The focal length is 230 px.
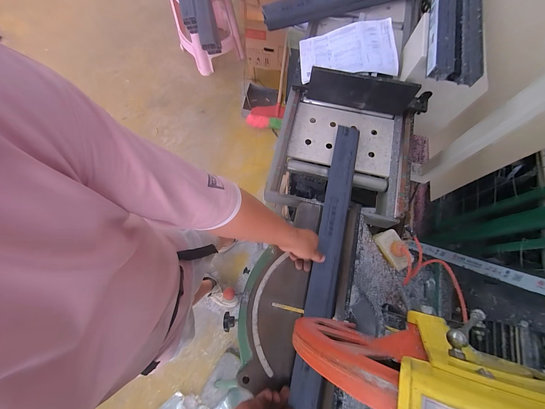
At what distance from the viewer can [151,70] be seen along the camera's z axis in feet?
5.81

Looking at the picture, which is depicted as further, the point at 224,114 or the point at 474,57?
the point at 224,114

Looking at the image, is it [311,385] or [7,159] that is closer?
[7,159]

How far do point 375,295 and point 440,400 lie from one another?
0.47m

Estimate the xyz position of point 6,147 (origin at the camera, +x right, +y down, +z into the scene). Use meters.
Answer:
(-0.171, -0.037, 0.149)

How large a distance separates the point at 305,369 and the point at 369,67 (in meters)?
0.82

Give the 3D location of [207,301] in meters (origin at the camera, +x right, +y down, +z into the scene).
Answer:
(-0.363, 0.540, 1.296)

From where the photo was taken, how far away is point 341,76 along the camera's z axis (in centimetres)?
65.3

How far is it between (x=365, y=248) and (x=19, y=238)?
24.72 inches

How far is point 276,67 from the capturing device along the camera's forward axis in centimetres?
159.4

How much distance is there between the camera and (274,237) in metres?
0.47

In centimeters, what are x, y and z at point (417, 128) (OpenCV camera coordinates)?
(53.4, -27.9, 85.4)

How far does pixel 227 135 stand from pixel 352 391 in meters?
1.66

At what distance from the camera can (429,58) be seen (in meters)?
0.57

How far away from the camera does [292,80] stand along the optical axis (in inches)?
29.87

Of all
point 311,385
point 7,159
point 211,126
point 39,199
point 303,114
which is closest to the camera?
point 7,159

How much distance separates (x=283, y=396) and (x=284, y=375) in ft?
0.19

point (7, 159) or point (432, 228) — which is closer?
point (7, 159)

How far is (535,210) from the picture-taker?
0.77 meters

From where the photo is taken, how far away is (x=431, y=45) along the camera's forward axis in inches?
22.80

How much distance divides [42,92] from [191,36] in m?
1.86

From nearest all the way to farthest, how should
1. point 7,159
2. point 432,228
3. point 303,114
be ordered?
point 7,159 < point 303,114 < point 432,228

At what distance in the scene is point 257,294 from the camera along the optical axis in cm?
58.1
